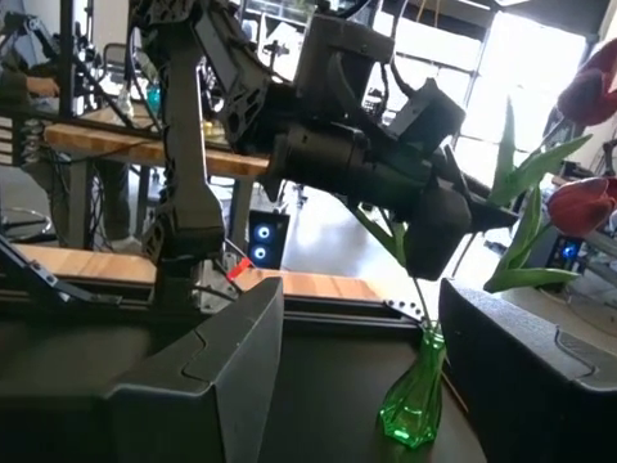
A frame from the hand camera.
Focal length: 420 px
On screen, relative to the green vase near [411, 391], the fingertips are higher.
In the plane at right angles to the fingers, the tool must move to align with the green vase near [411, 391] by 75 mm to the right and 266 mm down.
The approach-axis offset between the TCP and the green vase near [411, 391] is 261 mm.
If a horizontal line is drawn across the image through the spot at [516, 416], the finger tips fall above it.
